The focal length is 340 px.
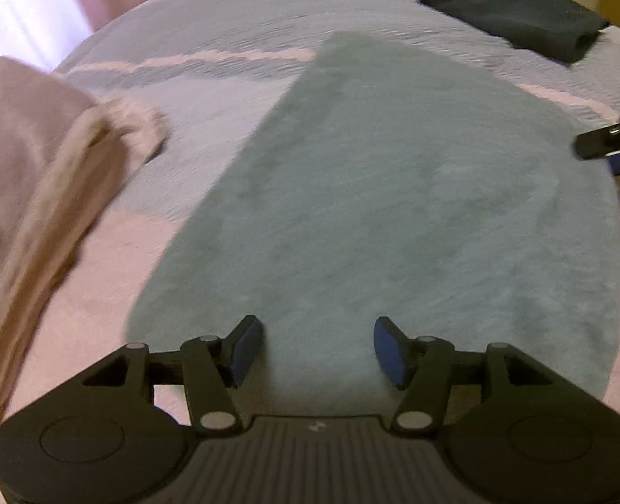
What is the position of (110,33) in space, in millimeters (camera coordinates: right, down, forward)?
(-532, -570, 624)

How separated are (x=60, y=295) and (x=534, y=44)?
627mm

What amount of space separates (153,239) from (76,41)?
4.942ft

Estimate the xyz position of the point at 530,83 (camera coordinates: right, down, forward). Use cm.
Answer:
(24.2, -18.6, 27.5)

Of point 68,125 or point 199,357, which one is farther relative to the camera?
point 68,125

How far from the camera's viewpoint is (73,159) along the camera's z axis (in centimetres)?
23.4

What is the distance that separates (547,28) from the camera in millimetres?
291

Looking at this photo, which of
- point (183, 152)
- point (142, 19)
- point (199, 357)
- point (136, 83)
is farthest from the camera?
point (142, 19)

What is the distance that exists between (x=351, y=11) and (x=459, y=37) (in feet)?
0.563

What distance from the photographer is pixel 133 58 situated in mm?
480

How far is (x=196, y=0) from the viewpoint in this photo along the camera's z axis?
1.910ft

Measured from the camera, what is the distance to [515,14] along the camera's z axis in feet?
1.062

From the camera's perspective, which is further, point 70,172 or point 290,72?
point 290,72

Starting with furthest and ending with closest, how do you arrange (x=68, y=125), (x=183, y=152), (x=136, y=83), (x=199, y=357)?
1. (x=136, y=83)
2. (x=183, y=152)
3. (x=68, y=125)
4. (x=199, y=357)

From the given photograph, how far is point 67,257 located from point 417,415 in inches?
12.99

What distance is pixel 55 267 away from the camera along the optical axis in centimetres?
24.0

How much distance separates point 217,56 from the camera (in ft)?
1.309

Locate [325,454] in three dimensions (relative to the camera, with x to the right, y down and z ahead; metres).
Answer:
(0.002, 0.036, 0.052)

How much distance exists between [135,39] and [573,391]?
2.669ft

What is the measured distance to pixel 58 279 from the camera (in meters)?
0.255

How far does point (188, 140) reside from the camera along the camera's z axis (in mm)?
312

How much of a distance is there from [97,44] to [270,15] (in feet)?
1.768

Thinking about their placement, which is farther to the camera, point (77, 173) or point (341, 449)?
point (77, 173)
